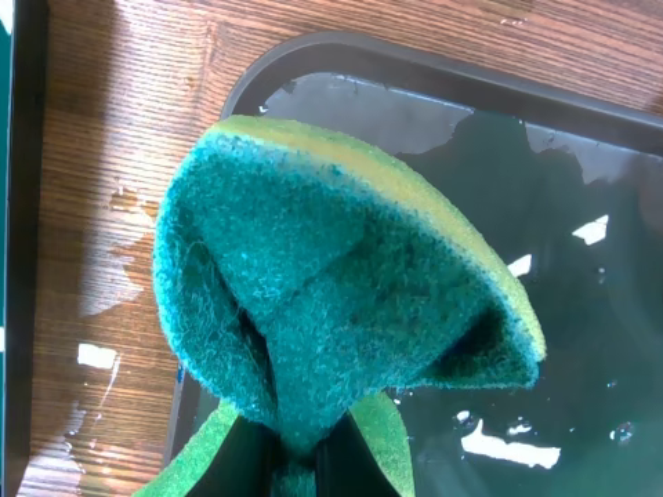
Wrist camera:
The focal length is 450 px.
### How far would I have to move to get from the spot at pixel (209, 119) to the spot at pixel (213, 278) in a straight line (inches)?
5in

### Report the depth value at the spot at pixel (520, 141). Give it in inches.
9in

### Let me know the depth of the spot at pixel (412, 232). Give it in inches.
3in

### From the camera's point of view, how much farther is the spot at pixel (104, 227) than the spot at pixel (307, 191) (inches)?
5in

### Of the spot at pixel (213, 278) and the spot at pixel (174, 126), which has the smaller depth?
the spot at pixel (213, 278)

